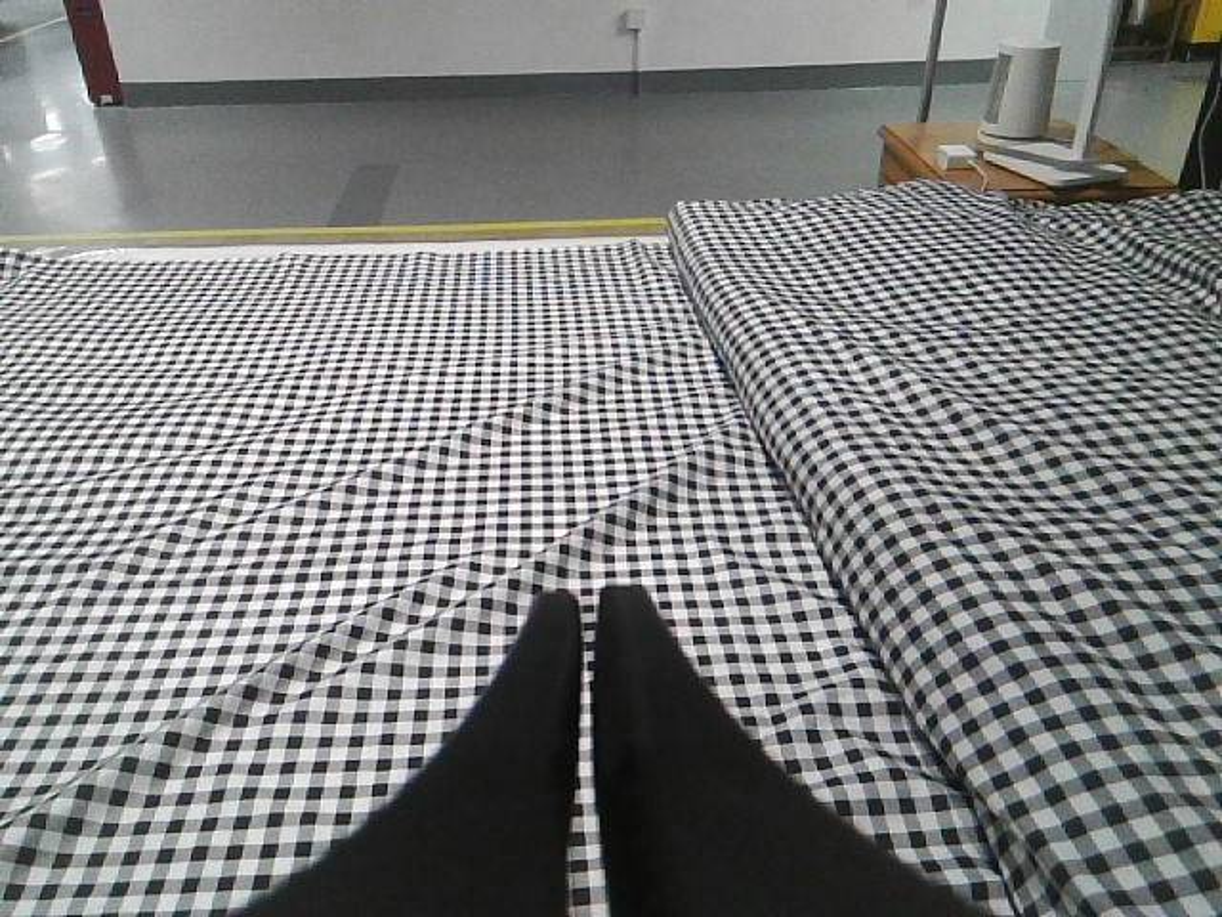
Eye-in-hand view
What would you say the width of the smooth white cylindrical gadget is?
0.1 m

The smooth white cylindrical gadget — depth?
1.8 m

